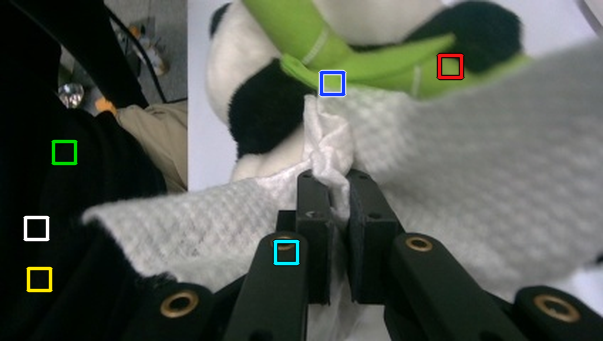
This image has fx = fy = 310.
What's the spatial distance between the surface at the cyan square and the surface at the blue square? 73 mm.
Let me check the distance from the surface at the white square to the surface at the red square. 313 mm.
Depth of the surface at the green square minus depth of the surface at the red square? 183 mm.
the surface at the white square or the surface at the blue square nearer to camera The surface at the blue square.
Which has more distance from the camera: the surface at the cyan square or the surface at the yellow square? The surface at the yellow square.
